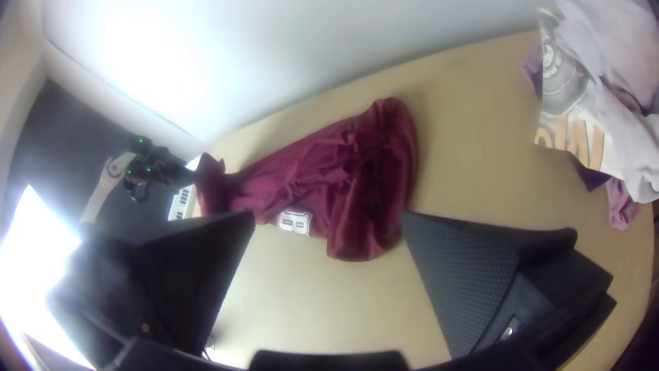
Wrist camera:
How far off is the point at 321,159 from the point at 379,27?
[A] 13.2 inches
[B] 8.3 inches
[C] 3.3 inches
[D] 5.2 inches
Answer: A
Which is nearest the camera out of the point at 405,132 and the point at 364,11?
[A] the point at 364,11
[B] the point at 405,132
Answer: B
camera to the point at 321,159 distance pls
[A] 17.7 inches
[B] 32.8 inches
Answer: A
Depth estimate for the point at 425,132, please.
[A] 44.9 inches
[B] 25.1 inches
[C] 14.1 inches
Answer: C
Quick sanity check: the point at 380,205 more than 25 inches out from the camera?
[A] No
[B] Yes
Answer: A
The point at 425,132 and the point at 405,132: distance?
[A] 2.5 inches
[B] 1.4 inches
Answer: B
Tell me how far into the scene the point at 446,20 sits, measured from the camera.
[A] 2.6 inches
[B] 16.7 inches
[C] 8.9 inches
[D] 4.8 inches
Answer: B
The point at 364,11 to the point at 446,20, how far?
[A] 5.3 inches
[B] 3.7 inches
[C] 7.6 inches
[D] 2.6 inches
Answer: C
